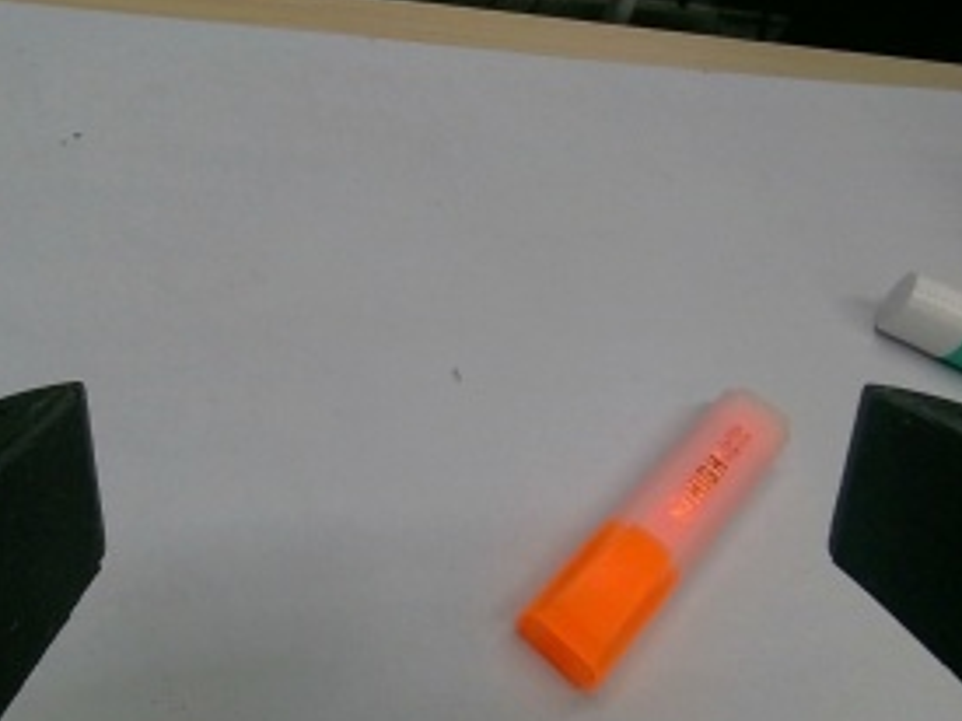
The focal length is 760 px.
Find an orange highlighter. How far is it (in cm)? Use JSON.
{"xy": [655, 537], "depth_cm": 20.2}
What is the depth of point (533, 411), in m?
0.240
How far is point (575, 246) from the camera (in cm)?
30.1
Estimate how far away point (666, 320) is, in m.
0.284
